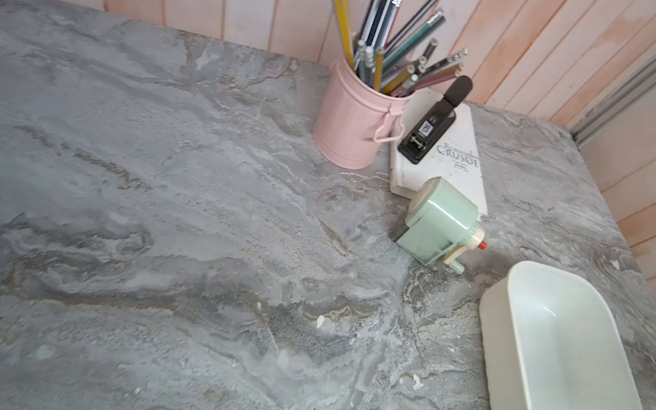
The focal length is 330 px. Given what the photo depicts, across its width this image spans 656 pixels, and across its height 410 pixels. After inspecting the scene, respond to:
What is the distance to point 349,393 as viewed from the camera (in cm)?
29.1

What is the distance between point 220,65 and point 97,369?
34.5 centimetres

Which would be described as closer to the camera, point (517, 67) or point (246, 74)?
point (246, 74)

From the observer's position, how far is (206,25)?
0.473m

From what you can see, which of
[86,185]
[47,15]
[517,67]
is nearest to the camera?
[86,185]

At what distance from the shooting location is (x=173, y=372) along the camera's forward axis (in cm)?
26.2

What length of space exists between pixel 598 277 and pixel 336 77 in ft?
1.646

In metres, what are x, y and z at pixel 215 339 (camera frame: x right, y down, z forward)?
(-0.096, 0.110, 0.284)

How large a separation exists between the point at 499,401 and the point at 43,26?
0.605 meters

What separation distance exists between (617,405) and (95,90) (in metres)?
0.654

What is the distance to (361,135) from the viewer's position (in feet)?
1.268

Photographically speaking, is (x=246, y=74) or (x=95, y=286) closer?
(x=95, y=286)

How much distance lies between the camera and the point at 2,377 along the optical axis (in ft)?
0.765

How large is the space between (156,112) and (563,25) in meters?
0.608

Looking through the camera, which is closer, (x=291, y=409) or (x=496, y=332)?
(x=291, y=409)

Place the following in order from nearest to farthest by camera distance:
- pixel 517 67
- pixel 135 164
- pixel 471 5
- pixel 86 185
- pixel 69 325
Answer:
pixel 69 325 < pixel 86 185 < pixel 135 164 < pixel 471 5 < pixel 517 67

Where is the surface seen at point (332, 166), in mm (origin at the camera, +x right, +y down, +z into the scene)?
(7, -44, 425)

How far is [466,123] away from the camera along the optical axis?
1.766 feet

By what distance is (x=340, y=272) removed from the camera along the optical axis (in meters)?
0.352

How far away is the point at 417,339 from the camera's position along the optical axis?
13.37 inches

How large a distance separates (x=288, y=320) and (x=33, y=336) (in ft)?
0.617

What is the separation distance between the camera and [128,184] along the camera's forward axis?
332 mm

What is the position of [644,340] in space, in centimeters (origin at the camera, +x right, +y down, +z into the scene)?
(49.0, 19.5, 45.5)
